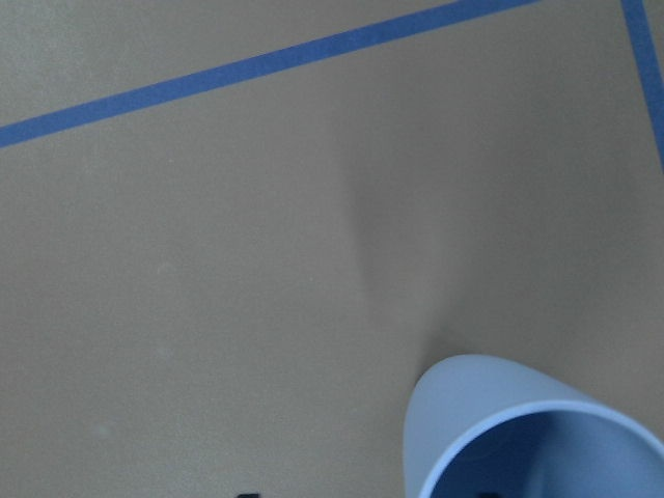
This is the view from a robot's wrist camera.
Where along the depth axis is pixel (254, 363), counting from the camera?
a) 0.46 m
b) 0.25 m
c) 0.85 m
d) 0.13 m
b

Where along the depth axis is pixel (119, 396), counting from the camera?
a) 0.40 m
b) 0.25 m
c) 0.63 m
b

Where along the depth axis is pixel (89, 73), counting from the camera?
a) 0.25 m
b) 0.12 m
a

Where along the depth axis is pixel (113, 381), counting from the camera?
a) 0.36 m
b) 0.25 m
b

Where along the depth axis is pixel (181, 56), counting from the camera?
a) 0.12 m
b) 0.24 m
c) 0.99 m
d) 0.49 m
b

